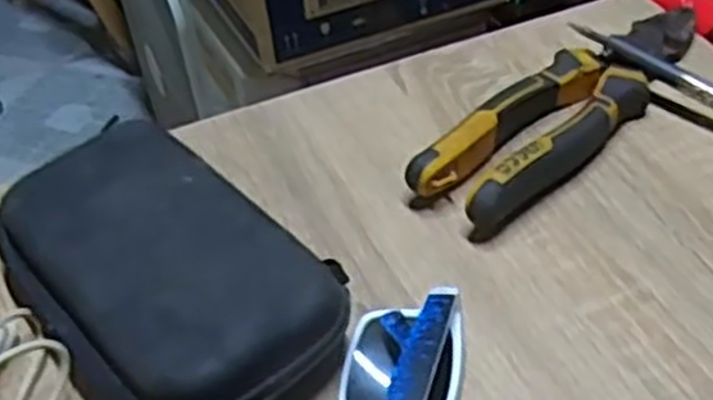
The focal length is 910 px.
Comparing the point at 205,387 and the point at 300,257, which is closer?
the point at 205,387

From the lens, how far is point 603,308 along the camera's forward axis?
1.336 feet

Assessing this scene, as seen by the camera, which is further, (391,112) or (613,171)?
(391,112)

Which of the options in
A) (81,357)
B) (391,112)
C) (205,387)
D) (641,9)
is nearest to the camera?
(205,387)

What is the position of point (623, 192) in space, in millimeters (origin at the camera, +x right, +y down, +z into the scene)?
(139, -4, 462)

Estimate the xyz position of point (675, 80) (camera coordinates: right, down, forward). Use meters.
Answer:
(0.179, -0.067, 0.498)

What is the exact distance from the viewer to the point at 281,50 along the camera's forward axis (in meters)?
0.86

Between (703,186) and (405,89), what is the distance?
0.18 m

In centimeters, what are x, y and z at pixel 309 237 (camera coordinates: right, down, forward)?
(-2.3, 1.9, 45.5)

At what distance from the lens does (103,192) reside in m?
0.42

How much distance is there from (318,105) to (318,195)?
0.08 metres

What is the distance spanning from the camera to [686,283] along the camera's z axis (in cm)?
41.4

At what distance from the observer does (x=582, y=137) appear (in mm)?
466

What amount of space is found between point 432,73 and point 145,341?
10.48 inches

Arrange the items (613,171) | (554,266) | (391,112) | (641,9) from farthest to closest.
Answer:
(641,9), (391,112), (613,171), (554,266)

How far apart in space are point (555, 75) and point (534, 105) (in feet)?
0.08

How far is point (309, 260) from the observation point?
0.39m

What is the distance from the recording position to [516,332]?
40.1 centimetres

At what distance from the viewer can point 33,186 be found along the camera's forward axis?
441 millimetres

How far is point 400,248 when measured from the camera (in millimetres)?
445

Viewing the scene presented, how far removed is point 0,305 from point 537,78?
298mm

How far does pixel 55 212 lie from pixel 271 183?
0.11m

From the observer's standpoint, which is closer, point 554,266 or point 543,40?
point 554,266
